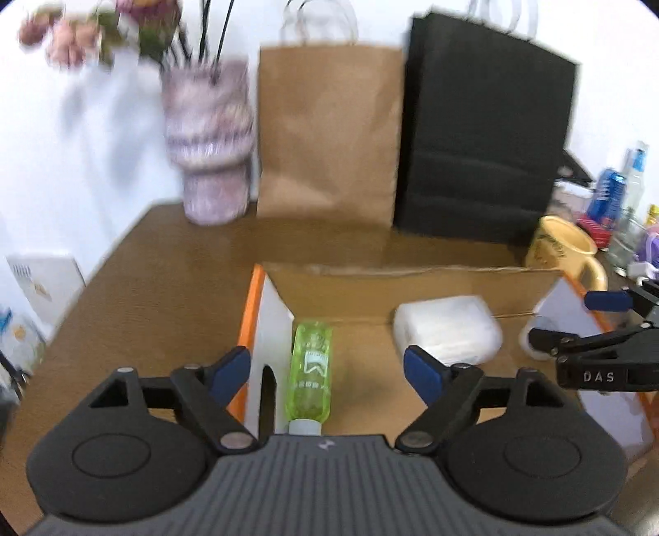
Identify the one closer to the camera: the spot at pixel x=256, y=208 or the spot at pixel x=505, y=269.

The spot at pixel x=505, y=269

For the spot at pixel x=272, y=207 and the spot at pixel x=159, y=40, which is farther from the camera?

The spot at pixel x=272, y=207

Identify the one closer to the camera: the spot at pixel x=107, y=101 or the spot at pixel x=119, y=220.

The spot at pixel x=107, y=101

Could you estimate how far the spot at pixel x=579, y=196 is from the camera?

Approx. 386 millimeters

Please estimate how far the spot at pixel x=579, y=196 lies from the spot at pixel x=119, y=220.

Approx. 909 millimeters

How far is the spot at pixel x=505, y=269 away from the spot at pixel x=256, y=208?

Approx. 372 millimeters

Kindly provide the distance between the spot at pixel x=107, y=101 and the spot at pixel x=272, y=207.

Approx. 400 millimeters

